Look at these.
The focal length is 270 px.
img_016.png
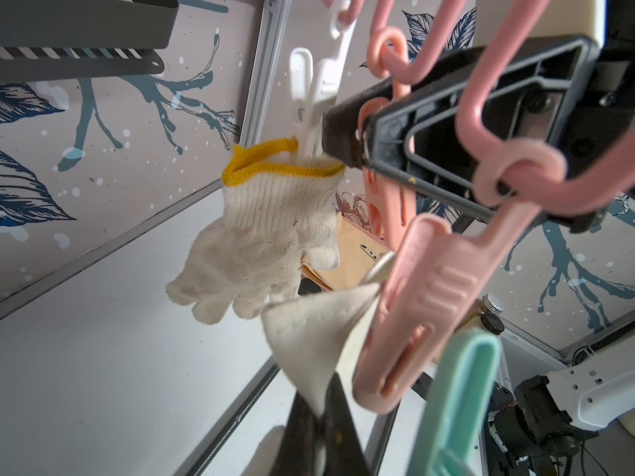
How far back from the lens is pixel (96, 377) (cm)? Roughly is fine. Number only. 34
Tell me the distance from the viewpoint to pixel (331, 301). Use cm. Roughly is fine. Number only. 7
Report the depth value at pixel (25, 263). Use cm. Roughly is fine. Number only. 39
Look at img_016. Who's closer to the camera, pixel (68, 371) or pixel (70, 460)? pixel (70, 460)
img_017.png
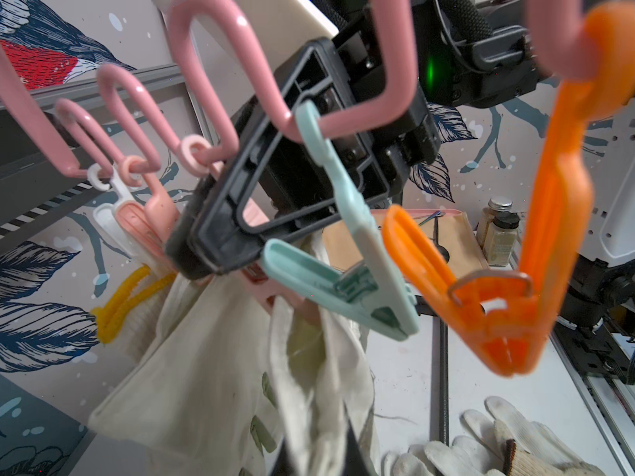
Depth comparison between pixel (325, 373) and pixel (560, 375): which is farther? pixel (560, 375)
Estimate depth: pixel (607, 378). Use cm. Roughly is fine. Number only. 39
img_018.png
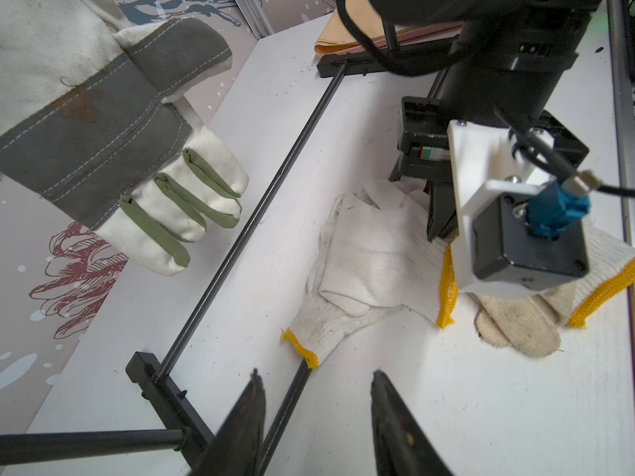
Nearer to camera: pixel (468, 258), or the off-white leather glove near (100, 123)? pixel (468, 258)
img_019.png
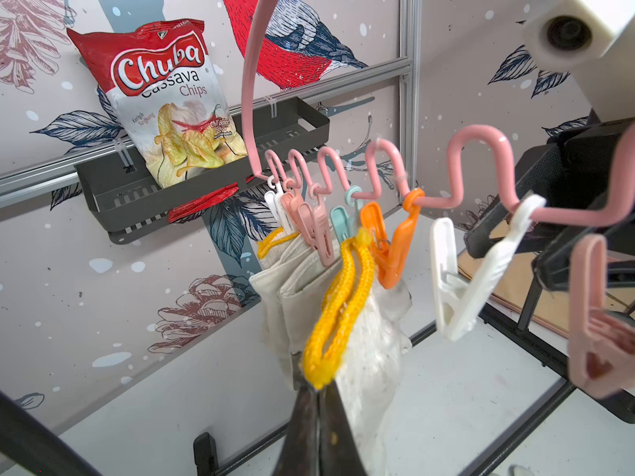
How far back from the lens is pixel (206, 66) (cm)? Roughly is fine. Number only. 41
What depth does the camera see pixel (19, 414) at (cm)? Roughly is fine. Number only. 15
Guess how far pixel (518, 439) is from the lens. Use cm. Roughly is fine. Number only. 38
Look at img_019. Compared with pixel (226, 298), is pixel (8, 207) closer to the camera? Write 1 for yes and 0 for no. 1
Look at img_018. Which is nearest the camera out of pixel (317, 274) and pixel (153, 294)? pixel (317, 274)
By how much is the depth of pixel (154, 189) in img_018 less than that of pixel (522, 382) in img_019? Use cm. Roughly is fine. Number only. 21
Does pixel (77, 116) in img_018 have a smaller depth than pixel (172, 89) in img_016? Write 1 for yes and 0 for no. 1
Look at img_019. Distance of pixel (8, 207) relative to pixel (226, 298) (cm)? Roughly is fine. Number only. 42
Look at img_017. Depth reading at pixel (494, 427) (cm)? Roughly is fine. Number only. 35
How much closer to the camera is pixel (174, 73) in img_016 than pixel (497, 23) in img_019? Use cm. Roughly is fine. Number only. 9
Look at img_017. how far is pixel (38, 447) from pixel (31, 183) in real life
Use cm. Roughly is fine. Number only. 39
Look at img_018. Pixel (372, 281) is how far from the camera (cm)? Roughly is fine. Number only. 28
